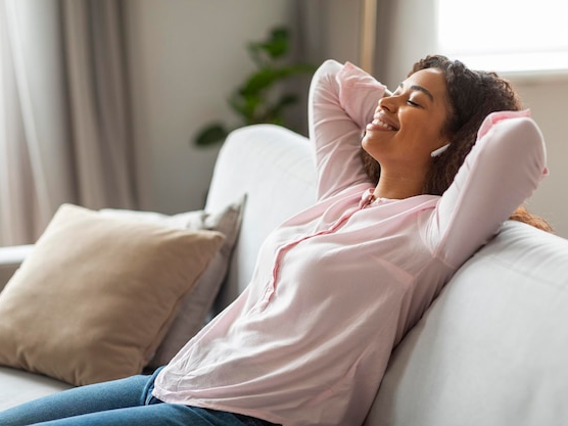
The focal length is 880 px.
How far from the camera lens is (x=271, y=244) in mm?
1722

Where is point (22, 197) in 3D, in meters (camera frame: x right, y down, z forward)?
(-1.02, -0.06, 3.44)

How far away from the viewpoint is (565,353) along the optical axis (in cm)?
112

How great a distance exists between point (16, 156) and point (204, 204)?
2.73 ft

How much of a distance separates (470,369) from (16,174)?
2522mm

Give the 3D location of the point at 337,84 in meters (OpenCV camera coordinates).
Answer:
(0.12, -0.29, 1.99)

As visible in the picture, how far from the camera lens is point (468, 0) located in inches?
133

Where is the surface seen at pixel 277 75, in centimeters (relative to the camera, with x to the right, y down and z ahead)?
(-3, -55, 352)

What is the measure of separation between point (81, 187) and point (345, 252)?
7.16 feet

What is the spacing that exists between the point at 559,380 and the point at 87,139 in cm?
261

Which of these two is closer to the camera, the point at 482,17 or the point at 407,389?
the point at 407,389

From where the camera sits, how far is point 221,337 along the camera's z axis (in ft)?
5.43

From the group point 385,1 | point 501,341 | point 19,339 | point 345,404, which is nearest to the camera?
point 501,341

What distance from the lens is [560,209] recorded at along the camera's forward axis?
10.0 ft

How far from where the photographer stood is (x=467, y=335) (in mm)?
1295

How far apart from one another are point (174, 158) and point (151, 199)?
0.20 metres

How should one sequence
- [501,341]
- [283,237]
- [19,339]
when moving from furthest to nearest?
1. [19,339]
2. [283,237]
3. [501,341]

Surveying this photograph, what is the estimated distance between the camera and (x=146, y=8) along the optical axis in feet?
11.6

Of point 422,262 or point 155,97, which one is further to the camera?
point 155,97

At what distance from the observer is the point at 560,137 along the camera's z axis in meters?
2.99

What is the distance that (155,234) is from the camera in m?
2.17

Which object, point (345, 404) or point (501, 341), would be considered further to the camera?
point (345, 404)

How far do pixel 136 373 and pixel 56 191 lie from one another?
1579 mm
